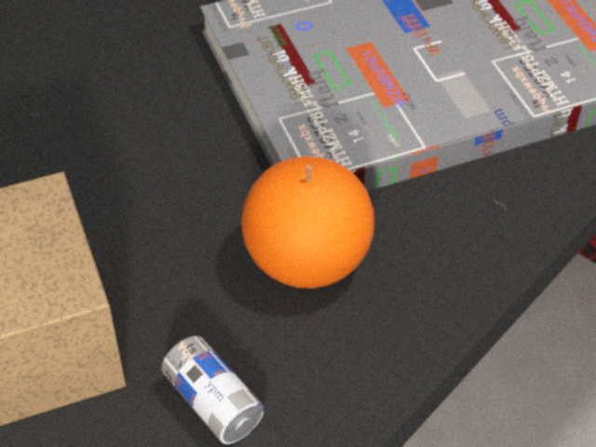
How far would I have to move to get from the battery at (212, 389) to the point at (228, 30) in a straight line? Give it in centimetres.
That's roughly 26.9 cm.
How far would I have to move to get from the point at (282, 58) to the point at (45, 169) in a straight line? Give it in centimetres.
That's roughly 16.0 cm.
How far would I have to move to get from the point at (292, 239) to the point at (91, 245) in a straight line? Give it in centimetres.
That's roughly 12.9 cm.
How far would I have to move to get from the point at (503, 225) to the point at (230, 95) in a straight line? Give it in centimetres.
That's roughly 19.1 cm.
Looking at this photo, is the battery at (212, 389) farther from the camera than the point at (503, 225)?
No.
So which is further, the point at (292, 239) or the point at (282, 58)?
The point at (282, 58) is the more distant one.
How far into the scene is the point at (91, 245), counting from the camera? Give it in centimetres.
That's 62.6 cm.
